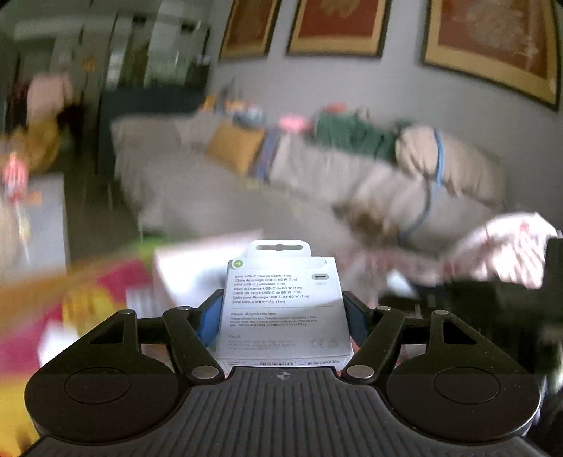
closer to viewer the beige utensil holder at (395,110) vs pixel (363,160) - No beige utensil holder in this image
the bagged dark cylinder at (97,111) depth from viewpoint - Not found
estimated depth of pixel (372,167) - 0.994 meters
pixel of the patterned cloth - (503,249)
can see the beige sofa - True
